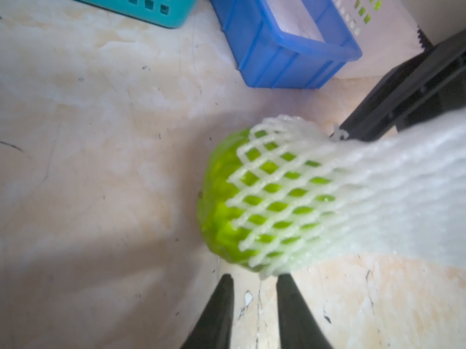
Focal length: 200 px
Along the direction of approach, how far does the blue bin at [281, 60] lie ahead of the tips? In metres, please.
0.136

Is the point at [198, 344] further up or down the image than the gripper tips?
down

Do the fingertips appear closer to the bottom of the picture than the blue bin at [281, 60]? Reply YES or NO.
YES

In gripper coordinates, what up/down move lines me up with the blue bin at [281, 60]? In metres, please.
up 0.093

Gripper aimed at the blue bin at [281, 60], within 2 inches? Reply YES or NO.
NO

